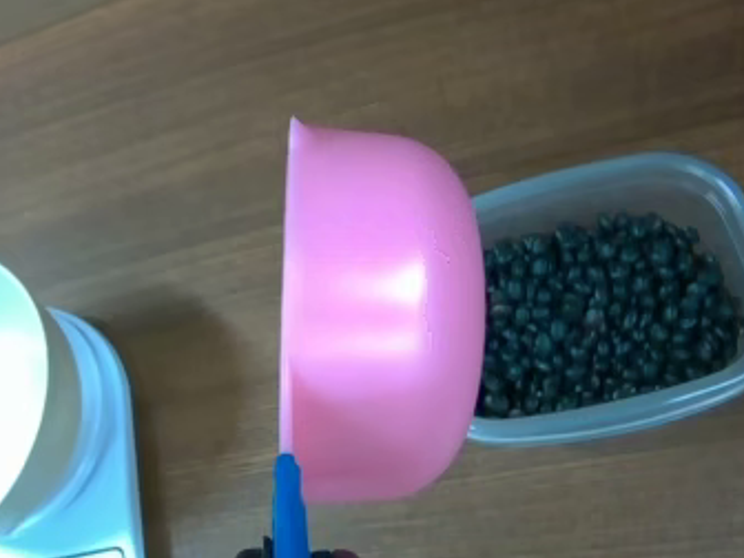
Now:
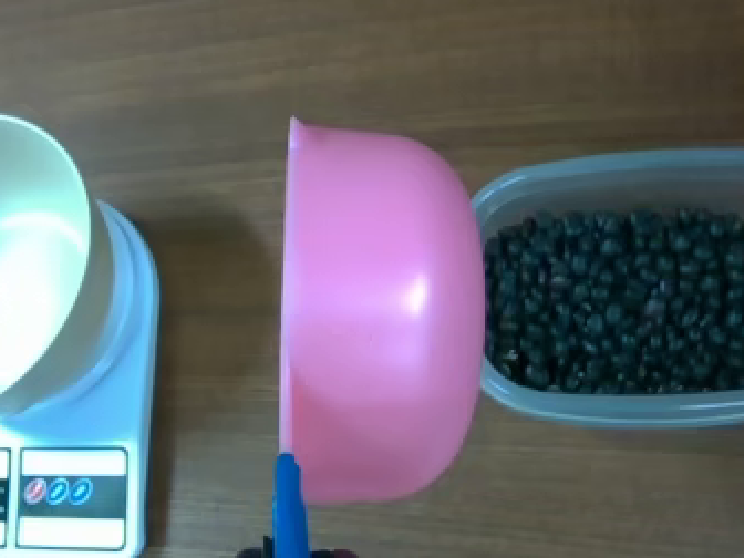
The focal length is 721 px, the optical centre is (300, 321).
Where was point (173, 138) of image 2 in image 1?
[120, 236]
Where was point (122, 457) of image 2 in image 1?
[119, 556]
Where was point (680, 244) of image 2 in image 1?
[607, 252]
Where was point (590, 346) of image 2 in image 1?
[542, 365]
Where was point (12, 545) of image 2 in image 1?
out of view
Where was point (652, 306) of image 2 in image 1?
[591, 316]
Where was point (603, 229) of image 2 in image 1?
[532, 251]
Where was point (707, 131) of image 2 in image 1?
[616, 138]
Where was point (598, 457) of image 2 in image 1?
[577, 469]
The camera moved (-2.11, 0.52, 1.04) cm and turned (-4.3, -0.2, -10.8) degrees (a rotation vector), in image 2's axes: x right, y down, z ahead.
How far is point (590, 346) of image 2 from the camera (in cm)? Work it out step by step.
Same point in image 1: (542, 365)
Lens distortion: small
Corrected for the turn = (542, 365) rotated by (4.3, 0.2, 10.8) degrees = (536, 356)
Parallax in x = 536 - 590 = -54 px
Pixels from centre = 536 - 300 = 236 px
Depth = (focal length * move right - pixels from centre * move ahead) / parallax = (721 * (-2.11) - 236 * 1.04) / (-54) = (-1521.31 - 245.44) / (-54) = -1766.75 / (-54) = 32.7 cm
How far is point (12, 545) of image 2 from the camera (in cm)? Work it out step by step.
Same point in image 1: out of view, so can't triangulate
Depth by eye ≈ 39.9 cm
